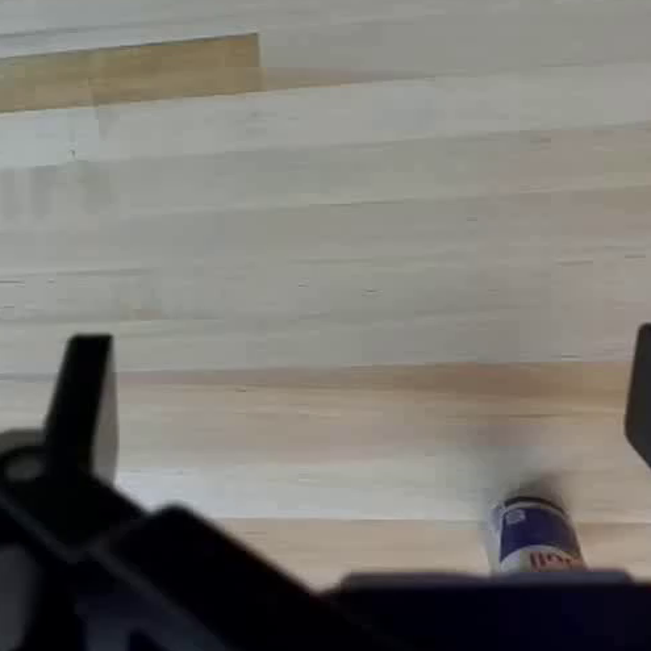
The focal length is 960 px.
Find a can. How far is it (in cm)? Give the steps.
Position in the image: (530, 528)
Endpoints: (487, 535), (573, 531)
Apparent size = sqrt((573 - 487)^2 + (535 - 531)^2) = 86 px
Actual size ≈ 4.9 cm
Depth = focal length * actual size / apparent size = 960 * 4.9 / 86 = 54.7 cm
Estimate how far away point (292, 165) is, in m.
0.578
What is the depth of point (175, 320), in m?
0.615
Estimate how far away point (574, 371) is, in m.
0.567
